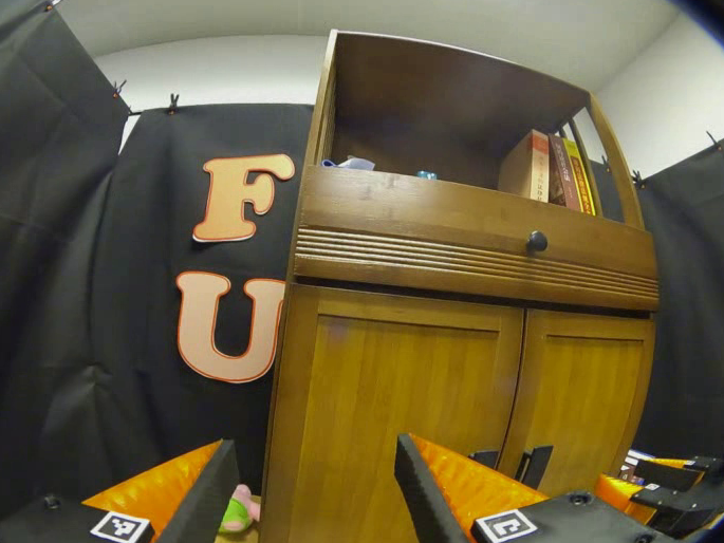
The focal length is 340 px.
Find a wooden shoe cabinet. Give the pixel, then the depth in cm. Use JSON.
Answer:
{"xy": [464, 253], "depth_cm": 36.5}

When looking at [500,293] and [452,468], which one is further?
[500,293]

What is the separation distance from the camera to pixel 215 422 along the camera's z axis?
834 mm

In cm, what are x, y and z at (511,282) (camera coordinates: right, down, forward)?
(17.1, 1.2, 36.1)

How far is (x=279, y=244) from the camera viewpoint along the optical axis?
917 millimetres

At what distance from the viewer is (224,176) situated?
924 millimetres

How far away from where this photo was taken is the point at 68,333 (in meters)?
0.705

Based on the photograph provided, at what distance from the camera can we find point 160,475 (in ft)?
0.284

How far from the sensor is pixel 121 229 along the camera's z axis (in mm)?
862

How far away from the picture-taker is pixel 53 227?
2.197ft

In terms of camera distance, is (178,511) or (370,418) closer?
(178,511)

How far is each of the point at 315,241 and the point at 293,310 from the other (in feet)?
0.282

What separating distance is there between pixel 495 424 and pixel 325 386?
0.724 feet

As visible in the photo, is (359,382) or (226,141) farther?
(226,141)

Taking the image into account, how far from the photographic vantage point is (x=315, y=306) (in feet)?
1.140

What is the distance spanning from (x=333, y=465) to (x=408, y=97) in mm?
777

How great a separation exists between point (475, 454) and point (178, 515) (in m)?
0.365

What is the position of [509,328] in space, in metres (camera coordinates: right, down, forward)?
(0.176, 0.072, 0.368)
